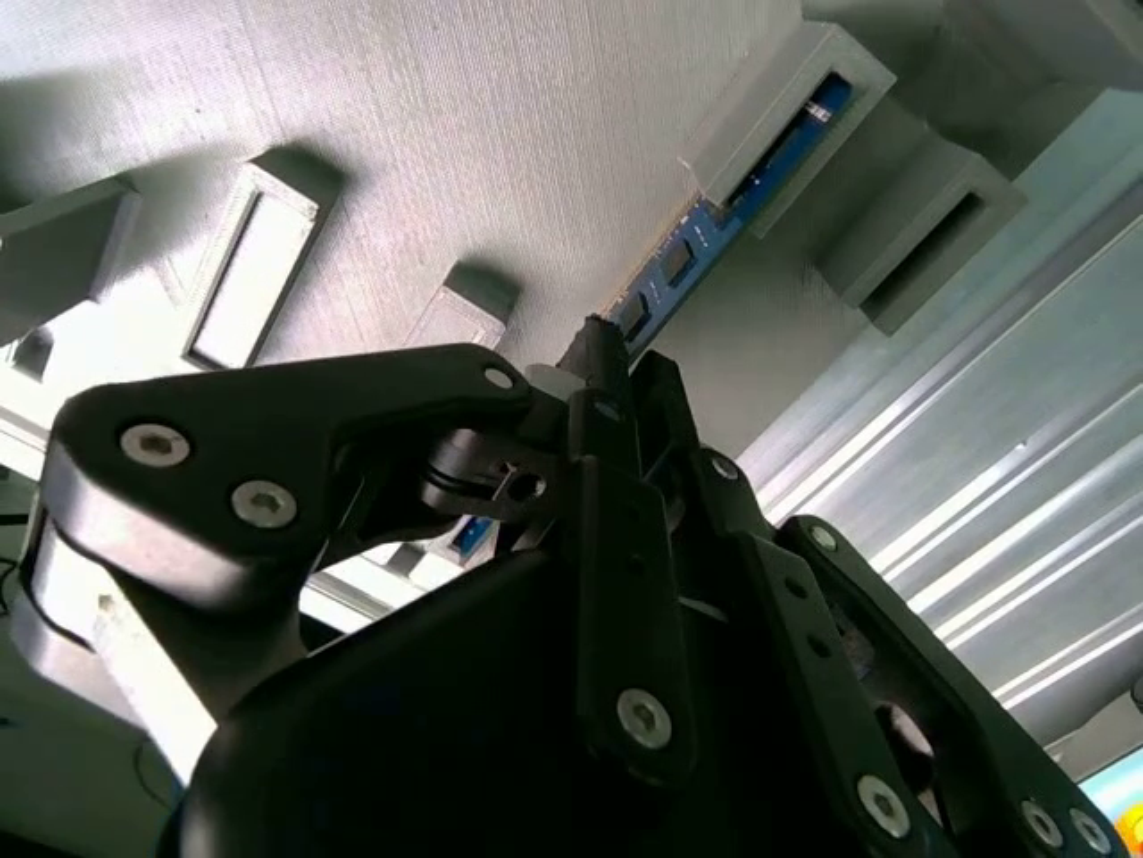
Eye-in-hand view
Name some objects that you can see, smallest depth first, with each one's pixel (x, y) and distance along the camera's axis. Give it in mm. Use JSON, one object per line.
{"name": "gray plastic slot holder", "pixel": [772, 86], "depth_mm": 131}
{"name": "gray plastic slot holder", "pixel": [947, 201], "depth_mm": 131}
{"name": "gray plastic slot holder", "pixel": [59, 252], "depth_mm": 149}
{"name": "gray plastic slot holder", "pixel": [281, 201], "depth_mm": 150}

